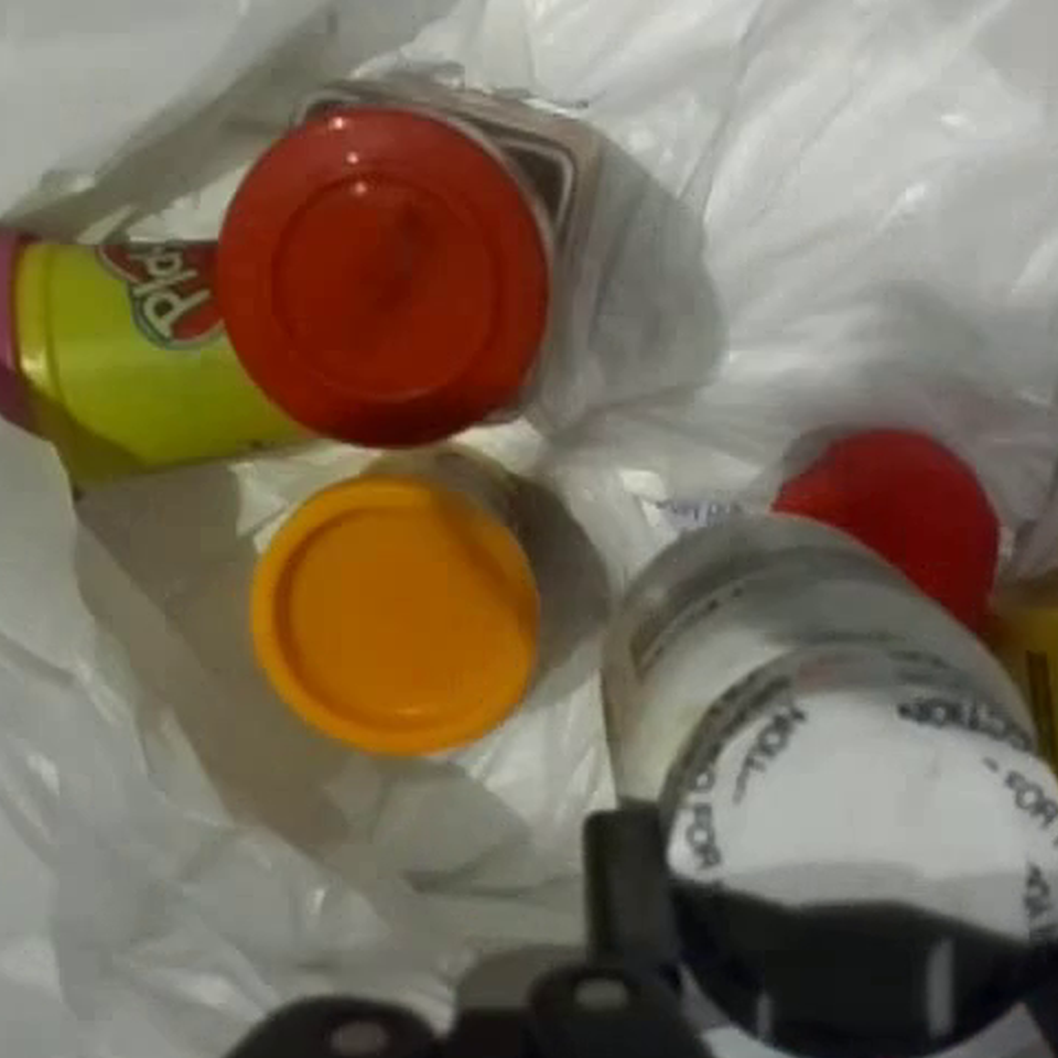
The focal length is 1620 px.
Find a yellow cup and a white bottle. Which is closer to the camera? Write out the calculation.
Yellow cup: pixel (106, 369), depth ≈ 28.1 cm
White bottle: pixel (812, 710), depth ≈ 15.1 cm
Depths: 15.1 < 28.1
Closer: white bottle
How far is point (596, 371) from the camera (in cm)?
31.0
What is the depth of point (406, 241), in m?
0.21
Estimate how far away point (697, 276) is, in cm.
30.5
